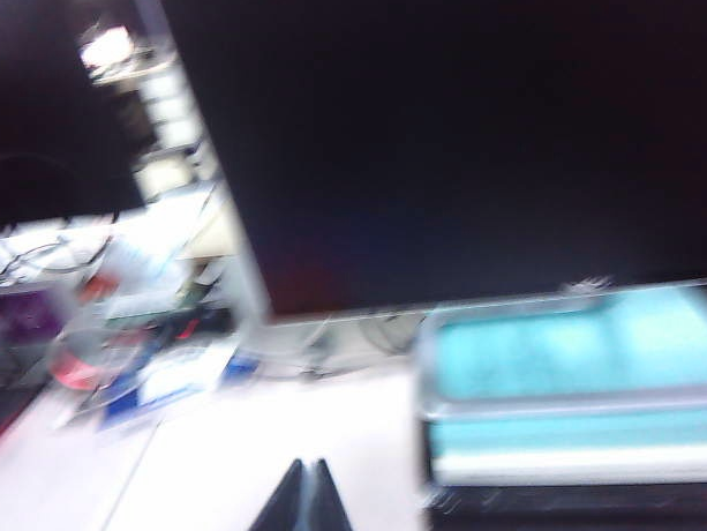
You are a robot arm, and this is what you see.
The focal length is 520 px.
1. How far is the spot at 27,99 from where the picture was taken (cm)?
~65.3 centimetres.
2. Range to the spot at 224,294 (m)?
~0.731 metres.
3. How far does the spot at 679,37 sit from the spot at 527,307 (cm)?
~28.6 centimetres.
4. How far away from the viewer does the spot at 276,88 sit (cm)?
~34.3 centimetres.
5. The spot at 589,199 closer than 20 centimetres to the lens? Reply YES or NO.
NO.
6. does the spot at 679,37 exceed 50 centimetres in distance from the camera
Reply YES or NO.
NO.
